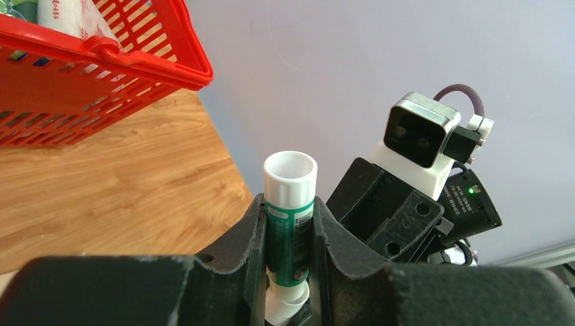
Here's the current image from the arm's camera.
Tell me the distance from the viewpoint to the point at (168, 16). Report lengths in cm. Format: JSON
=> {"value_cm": 36.0}
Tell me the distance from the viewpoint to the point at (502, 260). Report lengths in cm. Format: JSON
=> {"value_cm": 70.9}
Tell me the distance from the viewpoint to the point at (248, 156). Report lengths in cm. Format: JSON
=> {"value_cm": 83.8}
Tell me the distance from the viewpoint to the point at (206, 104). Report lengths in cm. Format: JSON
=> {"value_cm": 83.8}
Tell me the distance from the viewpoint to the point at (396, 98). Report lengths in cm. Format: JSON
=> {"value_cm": 70.1}
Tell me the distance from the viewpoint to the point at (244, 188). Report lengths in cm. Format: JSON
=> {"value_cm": 77.6}
